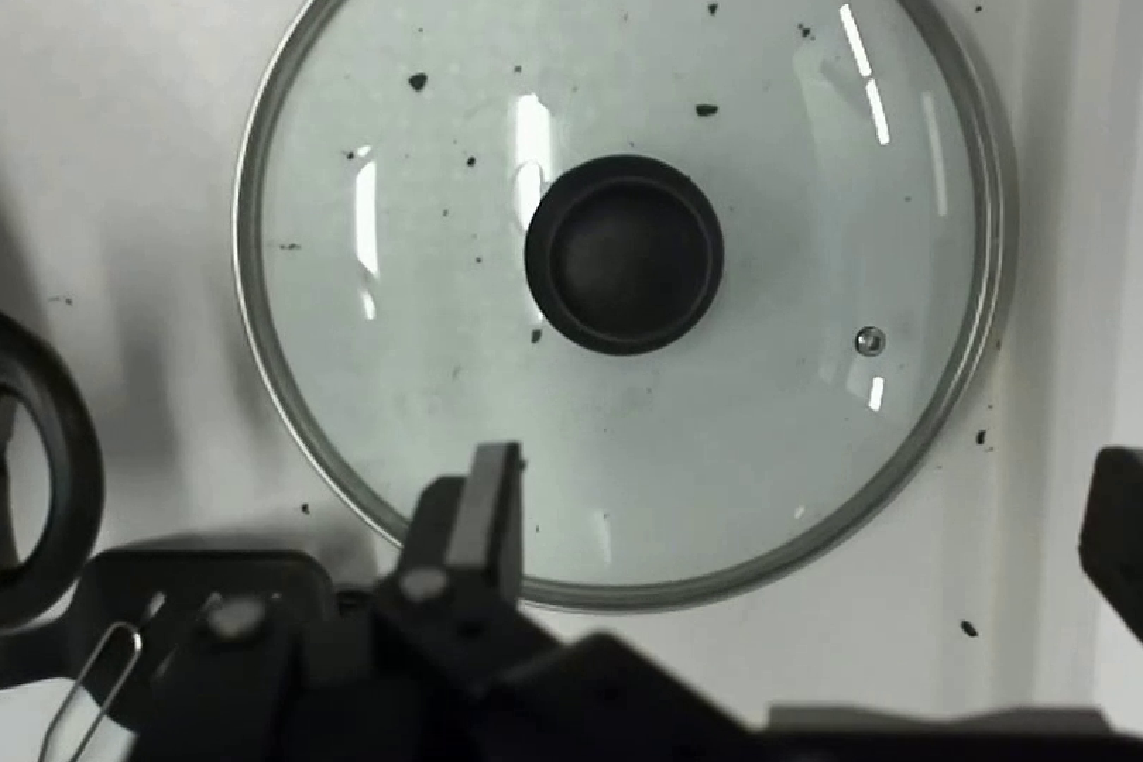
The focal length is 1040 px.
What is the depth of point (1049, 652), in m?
0.370
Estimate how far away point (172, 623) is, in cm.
34.0
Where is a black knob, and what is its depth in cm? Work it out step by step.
Pixel: (625, 236)
Opposite edges: (624, 155), (624, 354)
Apparent size = 354 − 155 = 199 px
True size ≈ 5.7 cm
Depth = focal length × true size ÷ apparent size = 1040 × 5.7 ÷ 199 = 29.8 cm
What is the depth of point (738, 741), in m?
0.086
